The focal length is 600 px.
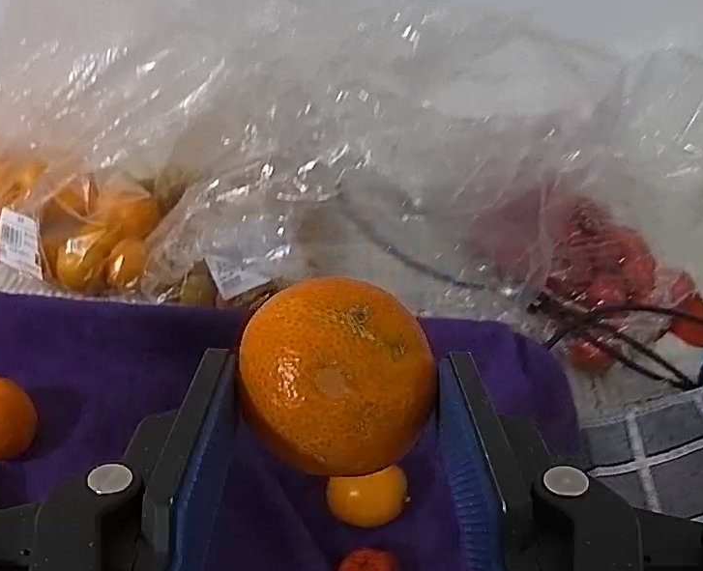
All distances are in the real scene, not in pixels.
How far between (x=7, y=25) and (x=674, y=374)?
0.421 metres

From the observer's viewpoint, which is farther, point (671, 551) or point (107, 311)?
point (107, 311)

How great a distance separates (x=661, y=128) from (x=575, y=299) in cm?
12.9

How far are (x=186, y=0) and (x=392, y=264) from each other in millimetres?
189

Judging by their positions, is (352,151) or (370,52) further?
(352,151)

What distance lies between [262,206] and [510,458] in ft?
0.771

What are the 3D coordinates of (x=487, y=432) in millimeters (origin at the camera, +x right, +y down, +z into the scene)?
(22, 24, 92)

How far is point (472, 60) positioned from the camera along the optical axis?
0.691 feet

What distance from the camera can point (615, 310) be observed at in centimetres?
30.6

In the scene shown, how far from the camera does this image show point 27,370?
0.303 meters

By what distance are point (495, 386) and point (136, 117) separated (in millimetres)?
251

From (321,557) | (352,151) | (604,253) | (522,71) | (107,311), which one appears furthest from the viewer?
(604,253)

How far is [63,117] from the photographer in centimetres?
32.3

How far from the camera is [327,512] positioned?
0.835 ft

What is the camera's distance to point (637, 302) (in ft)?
1.016

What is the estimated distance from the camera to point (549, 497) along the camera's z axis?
0.076 m

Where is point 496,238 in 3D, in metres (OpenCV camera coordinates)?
(0.069, -0.022, 0.277)

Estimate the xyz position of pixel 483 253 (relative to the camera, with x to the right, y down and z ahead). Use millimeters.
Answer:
(65, -15, 291)

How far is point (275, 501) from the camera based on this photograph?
25.6 cm

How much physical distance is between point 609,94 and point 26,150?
1.089 feet

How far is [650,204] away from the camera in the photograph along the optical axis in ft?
1.127

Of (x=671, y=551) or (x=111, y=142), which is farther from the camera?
(x=111, y=142)

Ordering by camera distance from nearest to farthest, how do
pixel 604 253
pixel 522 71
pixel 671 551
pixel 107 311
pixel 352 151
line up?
pixel 671 551 < pixel 522 71 < pixel 352 151 < pixel 107 311 < pixel 604 253
